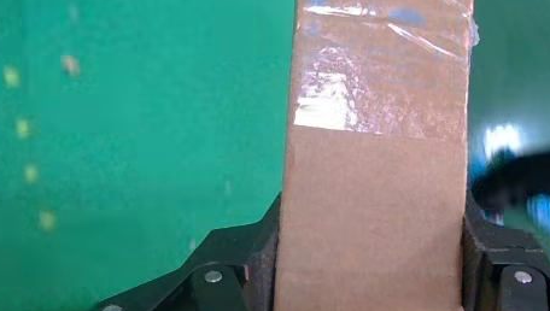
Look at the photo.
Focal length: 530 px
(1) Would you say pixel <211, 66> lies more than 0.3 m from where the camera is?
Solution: yep
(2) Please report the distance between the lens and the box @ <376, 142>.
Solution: roughly 0.141 m
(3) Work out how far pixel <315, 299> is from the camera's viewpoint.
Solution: roughly 0.135 m
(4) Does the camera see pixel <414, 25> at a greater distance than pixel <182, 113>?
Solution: nope
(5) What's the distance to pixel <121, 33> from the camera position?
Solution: roughly 0.661 m
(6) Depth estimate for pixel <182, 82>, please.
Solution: roughly 0.666 m
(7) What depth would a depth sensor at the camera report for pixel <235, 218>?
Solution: roughly 0.647 m
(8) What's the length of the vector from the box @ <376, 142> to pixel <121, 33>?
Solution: roughly 0.577 m
